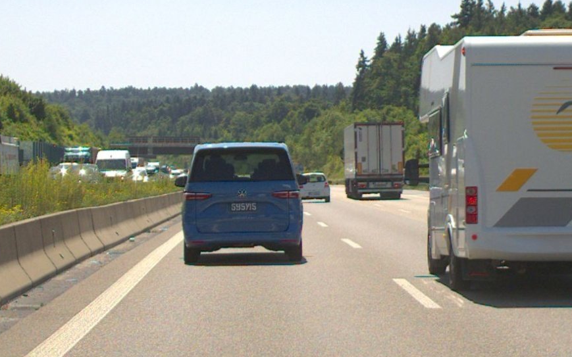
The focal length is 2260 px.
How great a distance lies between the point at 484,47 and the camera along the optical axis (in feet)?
83.2

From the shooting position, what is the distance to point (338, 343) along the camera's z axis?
1881 centimetres

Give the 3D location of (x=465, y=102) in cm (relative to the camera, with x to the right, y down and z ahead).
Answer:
(222, -93, 2793)

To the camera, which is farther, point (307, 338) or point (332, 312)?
point (332, 312)

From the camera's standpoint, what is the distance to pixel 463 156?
93.7ft

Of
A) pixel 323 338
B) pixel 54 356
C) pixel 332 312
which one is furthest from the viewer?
pixel 332 312

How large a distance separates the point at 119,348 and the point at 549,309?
6.02 metres

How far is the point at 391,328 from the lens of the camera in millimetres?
20498

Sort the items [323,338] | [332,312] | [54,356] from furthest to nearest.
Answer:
[332,312] > [323,338] > [54,356]

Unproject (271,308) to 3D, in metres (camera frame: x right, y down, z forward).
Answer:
(-0.15, 1.34, 23.43)

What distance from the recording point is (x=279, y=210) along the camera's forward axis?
110ft

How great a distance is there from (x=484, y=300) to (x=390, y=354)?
6912 millimetres

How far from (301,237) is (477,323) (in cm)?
1225

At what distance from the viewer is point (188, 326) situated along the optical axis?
20884mm

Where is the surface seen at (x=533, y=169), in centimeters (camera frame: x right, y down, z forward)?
(261, -9, 2382)

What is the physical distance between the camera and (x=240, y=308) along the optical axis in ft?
76.9

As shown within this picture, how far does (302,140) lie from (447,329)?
13.7 meters

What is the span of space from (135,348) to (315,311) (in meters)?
4.43

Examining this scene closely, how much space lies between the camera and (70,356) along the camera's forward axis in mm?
17754

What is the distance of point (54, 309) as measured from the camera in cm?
2356

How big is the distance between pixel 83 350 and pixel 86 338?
3.21 ft

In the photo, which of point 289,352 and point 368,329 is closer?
point 289,352

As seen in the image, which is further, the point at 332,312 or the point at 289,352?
the point at 332,312
